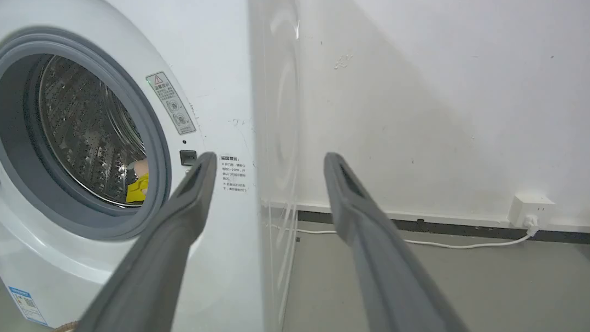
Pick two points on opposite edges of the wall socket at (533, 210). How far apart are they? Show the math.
Physical span ≈ 12.0 cm
Opposite edges: (510, 209), (554, 212)
Span in pixels = √((554 − 510)² + (212 − 209)²) = 44 px
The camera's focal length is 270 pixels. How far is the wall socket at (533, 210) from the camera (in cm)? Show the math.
Depth = focal length × physical span ÷ span in pixels = 270 × 12.0 ÷ 44 = 73.6 cm
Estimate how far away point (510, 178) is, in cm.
75.4
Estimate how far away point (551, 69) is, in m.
0.649
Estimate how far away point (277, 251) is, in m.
0.469
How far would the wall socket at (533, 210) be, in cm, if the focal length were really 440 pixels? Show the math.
Depth = focal length × physical span ÷ span in pixels = 440 × 12.0 ÷ 44 = 120.0 cm
